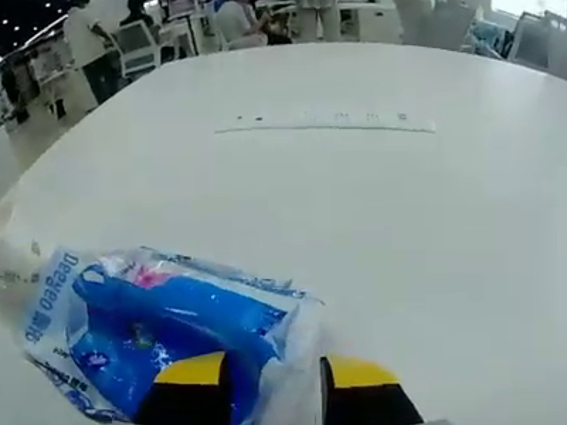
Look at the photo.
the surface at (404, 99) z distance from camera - 0.498 m
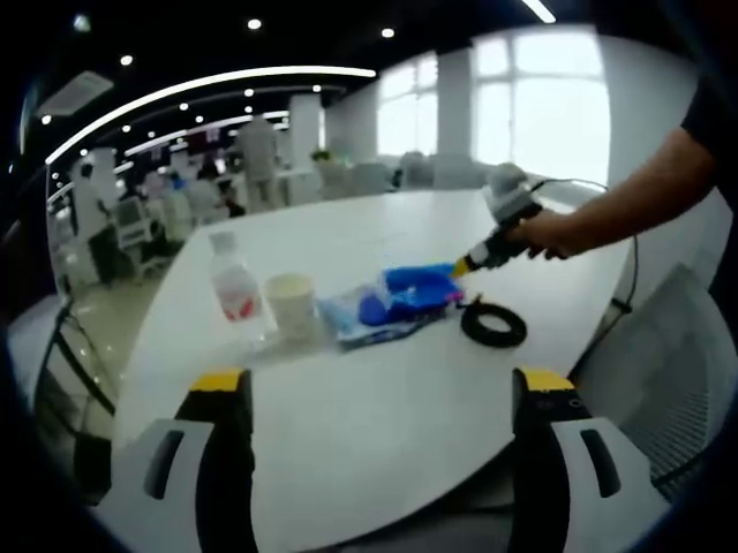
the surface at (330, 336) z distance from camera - 0.346 m
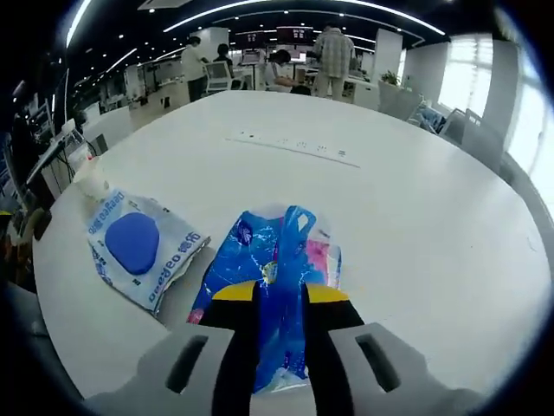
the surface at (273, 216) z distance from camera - 0.223 m
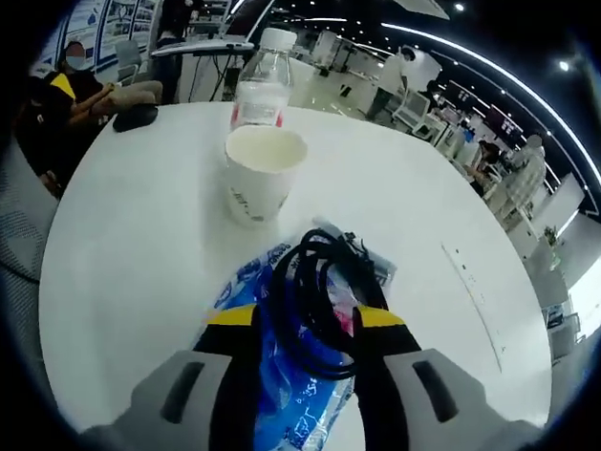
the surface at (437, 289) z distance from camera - 0.281 m
